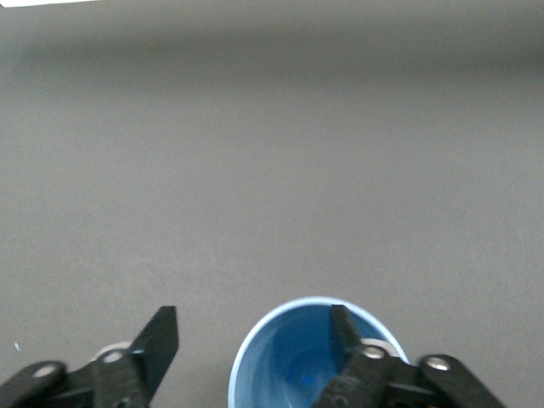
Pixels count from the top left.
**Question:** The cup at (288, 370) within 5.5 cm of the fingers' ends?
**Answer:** no

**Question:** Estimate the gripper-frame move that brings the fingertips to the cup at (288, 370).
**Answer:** 2.0 cm right, then 5.2 cm down, then 5.3 cm forward

